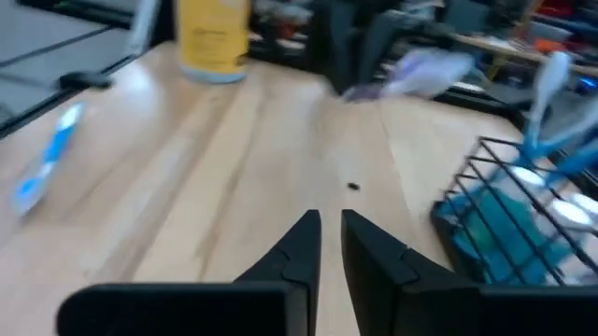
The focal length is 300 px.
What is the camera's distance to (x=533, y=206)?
0.718ft

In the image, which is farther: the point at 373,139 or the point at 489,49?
the point at 489,49

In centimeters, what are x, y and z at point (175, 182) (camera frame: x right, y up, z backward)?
(-12.3, -1.3, -29.4)

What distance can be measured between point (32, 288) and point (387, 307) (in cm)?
23.6

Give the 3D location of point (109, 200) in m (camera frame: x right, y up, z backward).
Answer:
(-0.166, -0.027, -0.260)

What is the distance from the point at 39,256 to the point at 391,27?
315 millimetres

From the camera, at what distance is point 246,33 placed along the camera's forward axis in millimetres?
462

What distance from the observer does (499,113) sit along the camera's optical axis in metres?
0.634

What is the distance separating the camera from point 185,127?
14.69 inches

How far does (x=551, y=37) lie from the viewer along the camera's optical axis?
87.60 inches

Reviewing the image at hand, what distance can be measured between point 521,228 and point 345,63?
178mm

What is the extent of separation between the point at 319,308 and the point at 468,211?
0.162 meters

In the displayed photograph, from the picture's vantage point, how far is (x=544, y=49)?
6.795 feet

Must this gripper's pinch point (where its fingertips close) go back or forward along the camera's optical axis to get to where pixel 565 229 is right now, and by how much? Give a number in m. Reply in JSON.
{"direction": "forward", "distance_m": 0.087}

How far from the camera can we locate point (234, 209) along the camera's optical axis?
28.2 cm

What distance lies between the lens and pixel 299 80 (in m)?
0.571

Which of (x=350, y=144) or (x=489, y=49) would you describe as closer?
(x=350, y=144)

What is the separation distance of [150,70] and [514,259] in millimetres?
527

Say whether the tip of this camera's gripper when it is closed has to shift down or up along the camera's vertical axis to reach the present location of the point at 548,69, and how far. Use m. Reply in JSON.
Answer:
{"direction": "up", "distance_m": 0.098}

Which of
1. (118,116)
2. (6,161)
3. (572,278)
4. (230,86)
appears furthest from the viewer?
(230,86)

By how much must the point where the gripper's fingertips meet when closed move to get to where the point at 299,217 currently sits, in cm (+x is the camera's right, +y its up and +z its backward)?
(-1.2, -2.8, -18.2)

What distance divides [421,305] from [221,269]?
0.677 ft

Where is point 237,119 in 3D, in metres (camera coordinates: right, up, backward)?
(-0.086, 0.067, -0.411)

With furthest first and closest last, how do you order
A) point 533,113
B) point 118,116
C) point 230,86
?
1. point 230,86
2. point 118,116
3. point 533,113

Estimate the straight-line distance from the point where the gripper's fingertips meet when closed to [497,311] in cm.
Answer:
7.6

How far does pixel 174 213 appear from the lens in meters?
0.263

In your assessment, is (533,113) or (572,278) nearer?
(572,278)
